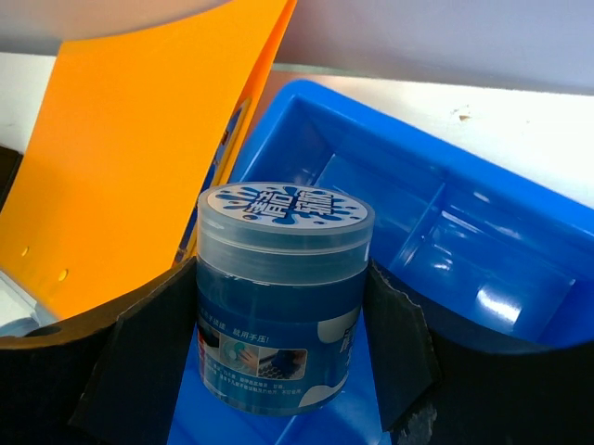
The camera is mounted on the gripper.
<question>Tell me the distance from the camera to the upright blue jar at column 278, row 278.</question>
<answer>Maybe 10.5 centimeters.</answer>
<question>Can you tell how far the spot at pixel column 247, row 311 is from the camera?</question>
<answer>Depth: 10.9 centimeters.</answer>
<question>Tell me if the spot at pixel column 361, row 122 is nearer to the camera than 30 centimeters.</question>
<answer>Yes</answer>
